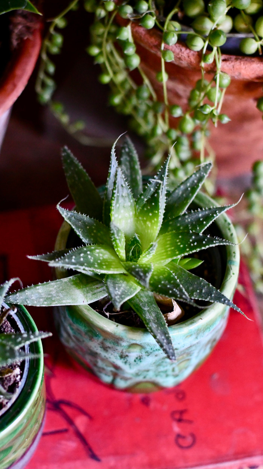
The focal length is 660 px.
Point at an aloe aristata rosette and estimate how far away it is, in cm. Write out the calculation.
Pixel: (132, 243)
Edge pixels: (10, 301), (231, 206)
Size in pixels = √((231 - 10)² + (301 - 206)²) = 241 px
True size ≈ 11.6 cm
Depth = focal length × true size / size in pixels = 660 × 11.6 / 241 = 31.8 cm
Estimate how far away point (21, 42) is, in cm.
37.7
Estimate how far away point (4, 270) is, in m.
0.41
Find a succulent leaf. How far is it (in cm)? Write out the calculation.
Pixel: (60, 292)
Edge pixels: (5, 298), (104, 287)
Size in pixels = √((104 - 5)² + (298 - 287)²) = 100 px
True size ≈ 4.8 cm
Depth = focal length × true size / size in pixels = 660 × 4.8 / 100 = 31.7 cm
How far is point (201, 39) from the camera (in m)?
0.35
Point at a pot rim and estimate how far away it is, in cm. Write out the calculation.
Pixel: (184, 324)
Edge pixels: (70, 307), (238, 262)
Size in pixels = √((238 - 70)² + (307 - 262)²) = 174 px
True size ≈ 8.8 cm
Depth = focal length × true size / size in pixels = 660 × 8.8 / 174 = 33.4 cm
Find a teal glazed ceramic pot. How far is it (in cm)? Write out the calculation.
Pixel: (137, 343)
Edge pixels: (81, 362), (234, 290)
Size in pixels = √((234 - 81)² + (362 - 290)²) = 169 px
True size ≈ 8.6 cm
Depth = focal length × true size / size in pixels = 660 × 8.6 / 169 = 33.6 cm
